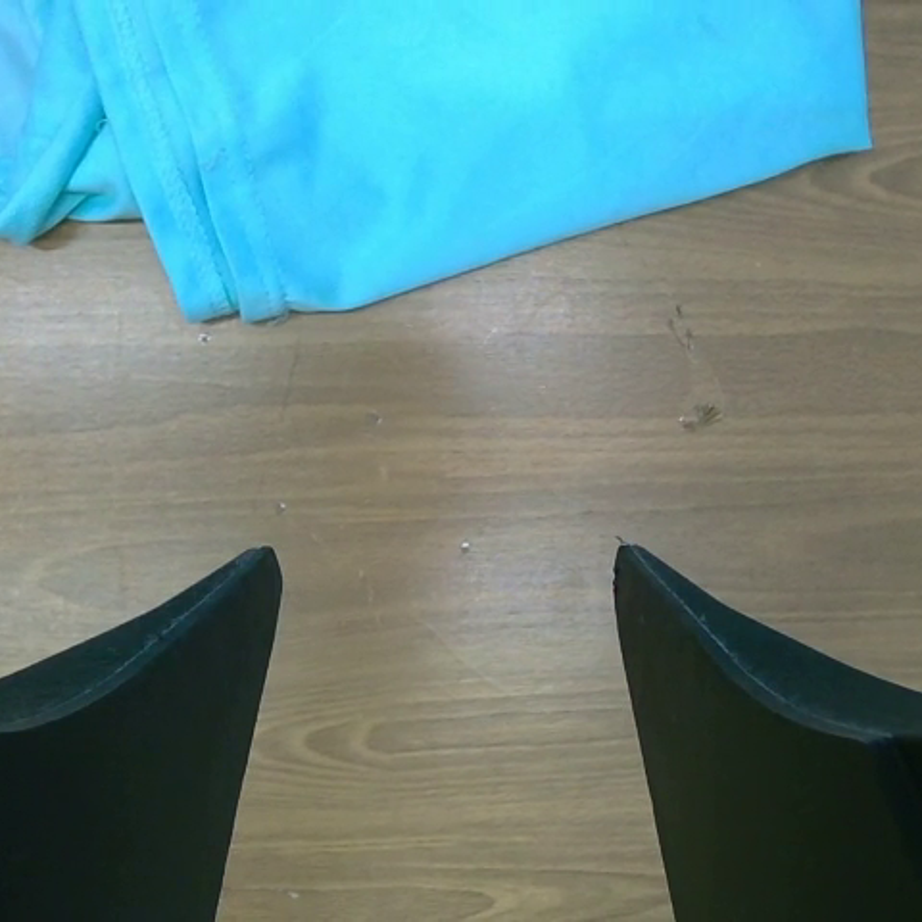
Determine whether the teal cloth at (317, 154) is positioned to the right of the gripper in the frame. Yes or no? no
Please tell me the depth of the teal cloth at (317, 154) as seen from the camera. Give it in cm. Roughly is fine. The depth is 25 cm.
